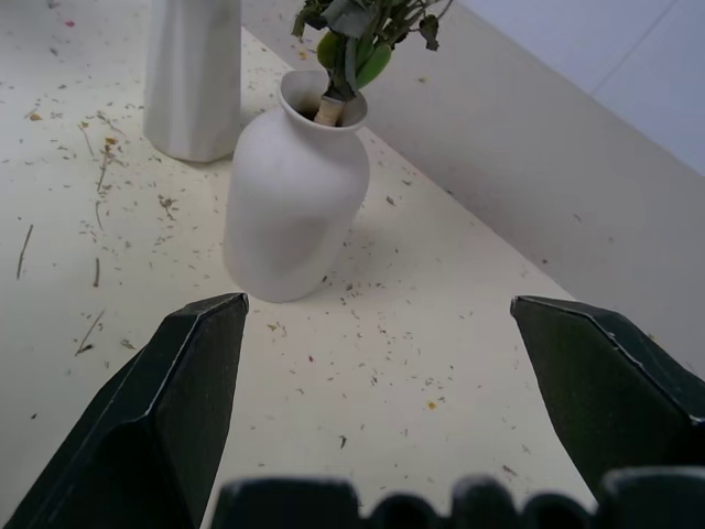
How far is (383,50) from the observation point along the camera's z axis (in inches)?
7.46

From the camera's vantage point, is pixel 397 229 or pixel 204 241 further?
pixel 397 229

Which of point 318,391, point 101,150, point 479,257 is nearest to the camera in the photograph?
point 318,391

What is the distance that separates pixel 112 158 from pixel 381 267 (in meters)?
0.216

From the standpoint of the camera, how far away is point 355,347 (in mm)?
296

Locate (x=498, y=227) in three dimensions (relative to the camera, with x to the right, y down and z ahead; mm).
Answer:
(143, -33, 413)

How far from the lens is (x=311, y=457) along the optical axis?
9.78 inches

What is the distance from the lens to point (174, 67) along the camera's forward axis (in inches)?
10.90

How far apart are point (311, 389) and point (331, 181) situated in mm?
132

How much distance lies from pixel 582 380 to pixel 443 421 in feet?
0.744

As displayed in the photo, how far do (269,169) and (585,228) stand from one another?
0.375 m

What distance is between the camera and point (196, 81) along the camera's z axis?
283mm

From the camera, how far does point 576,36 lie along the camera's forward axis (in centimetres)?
59.1

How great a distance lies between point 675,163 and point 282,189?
640 mm

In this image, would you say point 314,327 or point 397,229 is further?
point 397,229

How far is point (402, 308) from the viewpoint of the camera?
32.8cm

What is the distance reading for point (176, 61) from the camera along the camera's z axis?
274 millimetres

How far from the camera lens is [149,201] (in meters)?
0.307

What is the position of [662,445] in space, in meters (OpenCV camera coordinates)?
(0.044, 0.026, 0.061)

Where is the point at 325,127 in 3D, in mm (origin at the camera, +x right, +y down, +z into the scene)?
(-10, -61, 197)

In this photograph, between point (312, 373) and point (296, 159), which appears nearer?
point (296, 159)

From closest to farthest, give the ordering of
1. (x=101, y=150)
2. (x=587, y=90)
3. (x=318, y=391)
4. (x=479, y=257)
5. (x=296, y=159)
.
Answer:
(x=296, y=159) < (x=318, y=391) < (x=101, y=150) < (x=479, y=257) < (x=587, y=90)

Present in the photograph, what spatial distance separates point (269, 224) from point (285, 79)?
7.3cm
